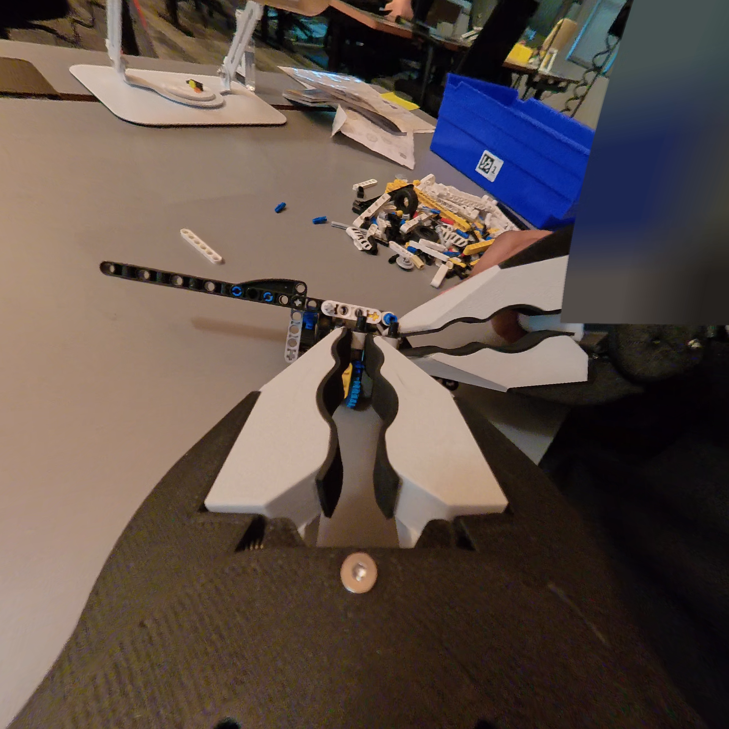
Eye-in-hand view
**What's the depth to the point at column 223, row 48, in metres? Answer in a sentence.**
Along the camera's viewing axis, the point at column 223, row 48 is 3.057 metres out.

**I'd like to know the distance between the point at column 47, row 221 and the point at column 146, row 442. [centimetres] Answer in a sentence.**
Measured in 3D, the distance from the point at column 47, row 221 to the point at column 146, row 442 is 20.3 centimetres.

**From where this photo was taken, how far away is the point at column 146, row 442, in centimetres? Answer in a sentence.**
From the lens, the point at column 146, row 442 is about 15.7 centimetres away.

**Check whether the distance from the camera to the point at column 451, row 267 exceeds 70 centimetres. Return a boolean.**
false

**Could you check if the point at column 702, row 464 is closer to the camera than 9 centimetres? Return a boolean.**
false

